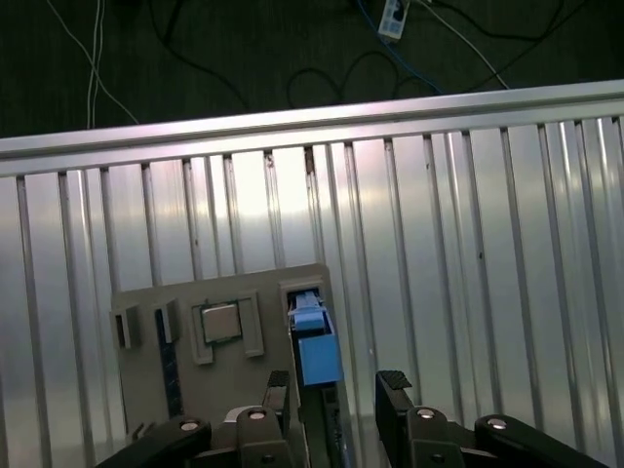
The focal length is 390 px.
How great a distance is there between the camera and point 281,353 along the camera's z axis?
366mm

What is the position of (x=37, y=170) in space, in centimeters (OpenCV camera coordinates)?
(-26.4, -6.6, 37.1)

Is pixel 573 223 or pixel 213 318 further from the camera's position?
pixel 573 223

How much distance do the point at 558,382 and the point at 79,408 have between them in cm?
47.1

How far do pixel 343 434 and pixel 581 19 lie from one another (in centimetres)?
162.4

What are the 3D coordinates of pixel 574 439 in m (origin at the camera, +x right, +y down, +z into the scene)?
(0.266, 0.201, 0.384)

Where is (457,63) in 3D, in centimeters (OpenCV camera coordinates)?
(48.4, -57.1, 125.4)

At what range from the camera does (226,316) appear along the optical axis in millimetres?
358

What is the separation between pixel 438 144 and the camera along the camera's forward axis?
1.272 ft

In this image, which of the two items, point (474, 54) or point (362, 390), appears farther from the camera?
point (474, 54)

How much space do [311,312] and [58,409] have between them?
0.998 feet

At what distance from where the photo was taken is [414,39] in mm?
1246

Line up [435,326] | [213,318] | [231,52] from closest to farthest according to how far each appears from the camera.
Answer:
[213,318], [435,326], [231,52]

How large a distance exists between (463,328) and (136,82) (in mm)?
1224

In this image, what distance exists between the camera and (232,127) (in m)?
0.380

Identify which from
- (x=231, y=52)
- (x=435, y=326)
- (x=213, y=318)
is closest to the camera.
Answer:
(x=213, y=318)

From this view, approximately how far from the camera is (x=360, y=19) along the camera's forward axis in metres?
1.235

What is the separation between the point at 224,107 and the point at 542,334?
1.091 m

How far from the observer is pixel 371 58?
4.055ft

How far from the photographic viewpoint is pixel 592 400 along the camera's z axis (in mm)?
386

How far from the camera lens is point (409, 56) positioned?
1.244 meters

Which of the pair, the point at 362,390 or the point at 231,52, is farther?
the point at 231,52

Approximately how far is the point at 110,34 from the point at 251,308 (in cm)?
124.3
